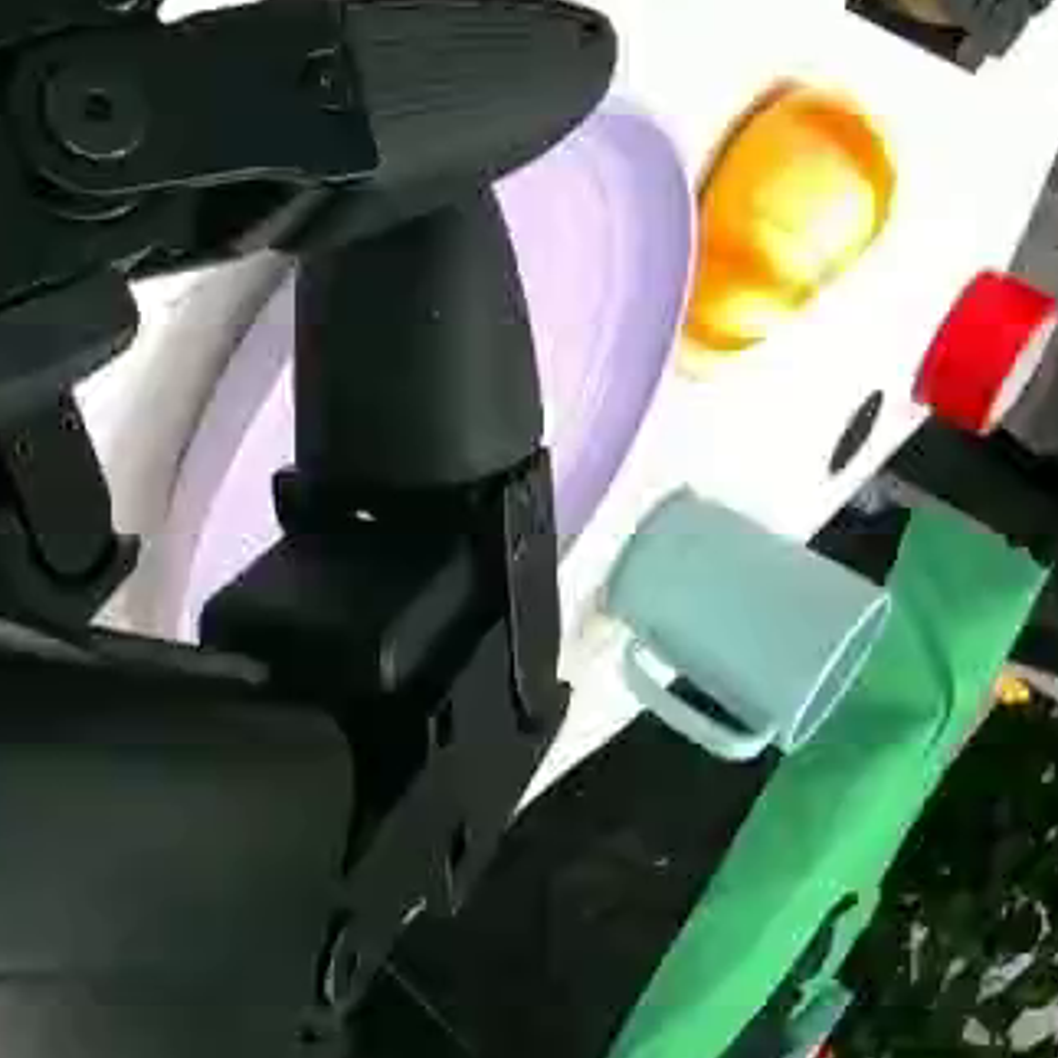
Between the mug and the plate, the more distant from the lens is the mug.
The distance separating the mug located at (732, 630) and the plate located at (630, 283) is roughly 7.8 inches.
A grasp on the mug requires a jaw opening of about 4.6 inches.
